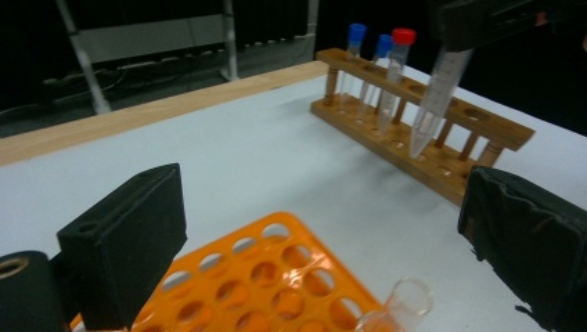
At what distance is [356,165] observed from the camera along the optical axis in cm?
34.2

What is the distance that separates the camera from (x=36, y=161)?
316 millimetres

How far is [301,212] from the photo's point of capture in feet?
0.927

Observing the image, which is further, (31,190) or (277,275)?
(31,190)

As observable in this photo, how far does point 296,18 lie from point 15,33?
74.35 inches

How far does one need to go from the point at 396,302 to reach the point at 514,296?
18.0cm

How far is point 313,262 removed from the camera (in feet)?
0.613

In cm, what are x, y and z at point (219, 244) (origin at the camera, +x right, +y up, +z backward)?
(-4.8, -5.0, -19.3)

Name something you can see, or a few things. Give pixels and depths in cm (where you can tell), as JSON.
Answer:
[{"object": "orange rack", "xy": [270, 277], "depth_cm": 18.2}, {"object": "wooden rack", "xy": [442, 132]}]

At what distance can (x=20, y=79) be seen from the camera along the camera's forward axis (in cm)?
130.2

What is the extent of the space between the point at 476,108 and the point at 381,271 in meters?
0.176

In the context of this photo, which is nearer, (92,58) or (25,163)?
(25,163)

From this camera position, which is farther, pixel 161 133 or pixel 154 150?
pixel 161 133

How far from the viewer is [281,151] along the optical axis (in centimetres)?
35.4

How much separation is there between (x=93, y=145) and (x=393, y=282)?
344 millimetres

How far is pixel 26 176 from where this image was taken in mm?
297

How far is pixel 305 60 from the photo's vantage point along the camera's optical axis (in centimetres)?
226.2

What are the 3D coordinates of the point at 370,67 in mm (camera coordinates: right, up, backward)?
(88, 114, -344)
